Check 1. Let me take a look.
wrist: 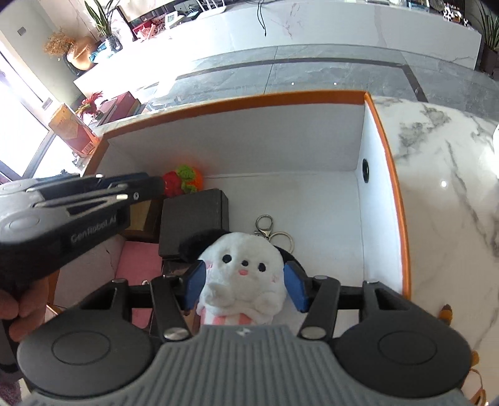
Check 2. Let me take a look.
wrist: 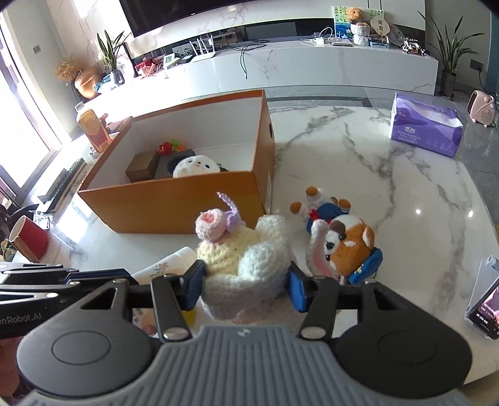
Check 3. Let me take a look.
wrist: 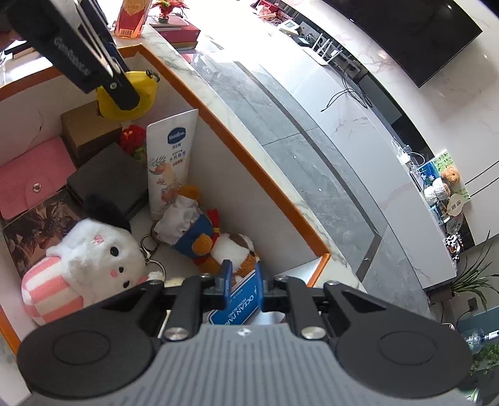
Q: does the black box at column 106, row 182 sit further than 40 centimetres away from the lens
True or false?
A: False.
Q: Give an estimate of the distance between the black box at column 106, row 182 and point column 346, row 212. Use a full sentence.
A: The actual distance between the black box at column 106, row 182 and point column 346, row 212 is close to 115.3 centimetres.
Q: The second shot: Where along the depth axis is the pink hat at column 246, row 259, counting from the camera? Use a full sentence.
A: Along the camera's viewing axis, the pink hat at column 246, row 259 is 11.6 centimetres out.
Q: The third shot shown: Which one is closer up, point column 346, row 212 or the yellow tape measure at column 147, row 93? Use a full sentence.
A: Comparing point column 346, row 212 with the yellow tape measure at column 147, row 93, the nearer to the camera is the yellow tape measure at column 147, row 93.
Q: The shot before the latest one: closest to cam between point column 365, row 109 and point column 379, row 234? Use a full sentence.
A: Depth-wise, of point column 365, row 109 and point column 379, row 234, the nearer is point column 379, row 234.
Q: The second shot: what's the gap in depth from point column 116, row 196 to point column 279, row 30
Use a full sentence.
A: Along the viewing axis, point column 279, row 30 lies beyond point column 116, row 196 by 113.5 centimetres.
